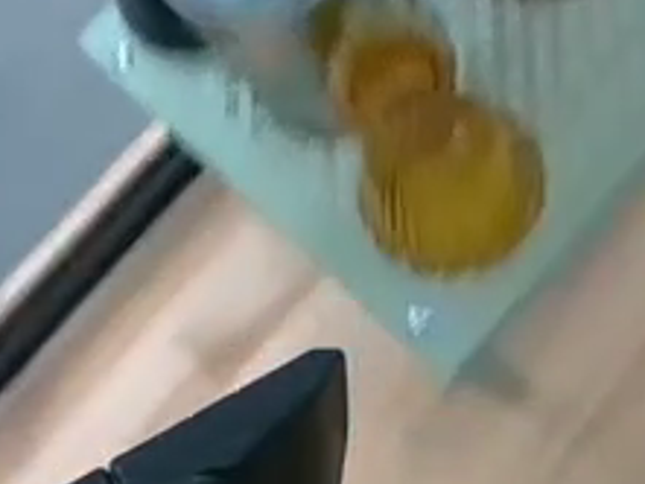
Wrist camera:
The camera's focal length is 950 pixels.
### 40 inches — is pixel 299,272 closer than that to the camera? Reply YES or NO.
YES

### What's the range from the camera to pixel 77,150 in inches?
67

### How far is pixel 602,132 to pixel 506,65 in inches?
2

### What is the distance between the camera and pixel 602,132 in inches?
14

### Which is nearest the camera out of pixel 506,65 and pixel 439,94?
pixel 439,94

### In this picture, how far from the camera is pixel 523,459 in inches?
18

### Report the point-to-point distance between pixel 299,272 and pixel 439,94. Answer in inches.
9

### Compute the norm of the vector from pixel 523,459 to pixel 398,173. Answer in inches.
8

